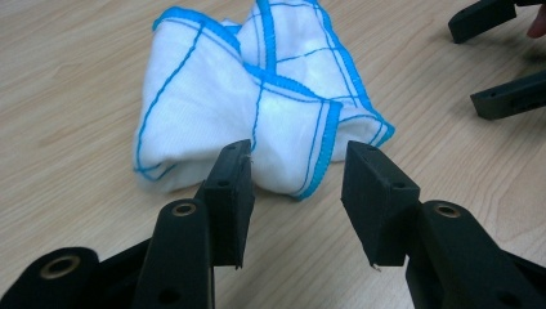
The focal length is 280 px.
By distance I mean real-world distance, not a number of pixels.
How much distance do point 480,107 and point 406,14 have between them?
121 millimetres

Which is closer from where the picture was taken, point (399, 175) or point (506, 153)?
point (399, 175)

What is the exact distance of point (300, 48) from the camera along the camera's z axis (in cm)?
21.0

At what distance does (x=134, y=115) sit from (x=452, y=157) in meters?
0.209

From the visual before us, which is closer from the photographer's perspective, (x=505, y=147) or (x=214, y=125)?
(x=214, y=125)

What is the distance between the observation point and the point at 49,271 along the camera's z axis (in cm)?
5.5

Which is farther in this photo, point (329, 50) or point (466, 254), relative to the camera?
point (329, 50)

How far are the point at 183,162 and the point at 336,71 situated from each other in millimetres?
130

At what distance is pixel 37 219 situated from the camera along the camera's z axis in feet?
0.500

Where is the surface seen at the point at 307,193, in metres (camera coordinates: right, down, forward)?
(0.018, 0.021, 0.151)

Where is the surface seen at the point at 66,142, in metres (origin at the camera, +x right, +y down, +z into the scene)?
(-0.133, -0.008, 0.179)

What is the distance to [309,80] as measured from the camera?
20.0 centimetres

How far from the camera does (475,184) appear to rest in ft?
0.537

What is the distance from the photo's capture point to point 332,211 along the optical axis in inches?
6.10

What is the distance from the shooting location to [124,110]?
0.631 ft

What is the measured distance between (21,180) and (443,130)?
26.5cm

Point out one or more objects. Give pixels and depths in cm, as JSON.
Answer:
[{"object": "cloth", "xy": [258, 97], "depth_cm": 15.3}]

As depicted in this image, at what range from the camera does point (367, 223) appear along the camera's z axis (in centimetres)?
8.3
